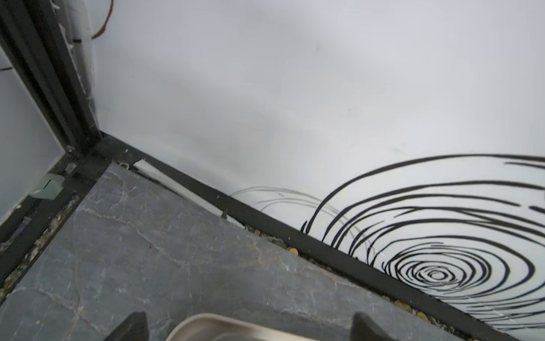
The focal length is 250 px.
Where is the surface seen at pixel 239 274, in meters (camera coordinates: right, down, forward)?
(-0.033, 0.095, 0.240)

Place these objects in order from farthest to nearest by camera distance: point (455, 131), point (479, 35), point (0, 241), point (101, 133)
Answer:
point (101, 133) → point (0, 241) → point (455, 131) → point (479, 35)

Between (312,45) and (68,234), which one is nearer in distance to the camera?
(312,45)

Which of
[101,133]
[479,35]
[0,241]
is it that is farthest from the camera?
[101,133]

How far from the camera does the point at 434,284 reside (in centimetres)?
32.4

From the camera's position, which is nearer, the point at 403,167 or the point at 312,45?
the point at 312,45

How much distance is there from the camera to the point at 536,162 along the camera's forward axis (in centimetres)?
18.4

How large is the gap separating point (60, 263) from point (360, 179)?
10.50 inches

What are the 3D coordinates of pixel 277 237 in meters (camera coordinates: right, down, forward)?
(0.005, 0.073, 0.293)

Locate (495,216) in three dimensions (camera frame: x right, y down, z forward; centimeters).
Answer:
(18.4, 3.6, 22.6)

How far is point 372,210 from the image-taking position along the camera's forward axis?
262 millimetres

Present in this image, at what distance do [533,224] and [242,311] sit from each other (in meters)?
0.250

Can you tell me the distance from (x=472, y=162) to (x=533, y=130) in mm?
35

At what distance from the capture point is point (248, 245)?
0.257 metres

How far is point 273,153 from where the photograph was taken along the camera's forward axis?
242mm

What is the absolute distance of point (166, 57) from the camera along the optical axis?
19.8 cm

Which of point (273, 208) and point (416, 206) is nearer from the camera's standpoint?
point (416, 206)

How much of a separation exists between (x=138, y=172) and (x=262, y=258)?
6.16 inches

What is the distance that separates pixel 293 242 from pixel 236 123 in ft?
0.489

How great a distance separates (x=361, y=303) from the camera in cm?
27.4

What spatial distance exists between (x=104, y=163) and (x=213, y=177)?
0.117 m

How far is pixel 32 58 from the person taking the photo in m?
0.174

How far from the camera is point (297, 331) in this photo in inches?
9.30
